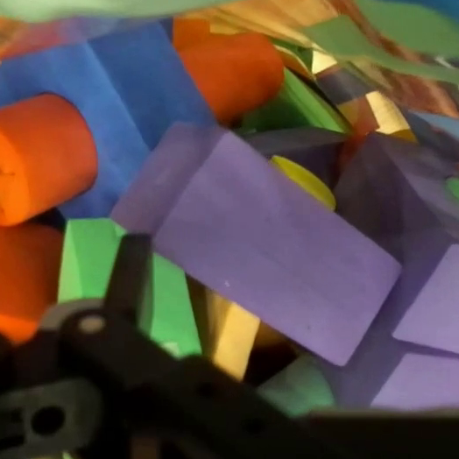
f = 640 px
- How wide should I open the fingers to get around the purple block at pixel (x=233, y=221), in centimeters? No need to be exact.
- ~4 cm.
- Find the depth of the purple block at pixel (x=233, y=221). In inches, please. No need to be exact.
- ~7 in.
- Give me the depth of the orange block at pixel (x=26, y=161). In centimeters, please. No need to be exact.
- ~20 cm.
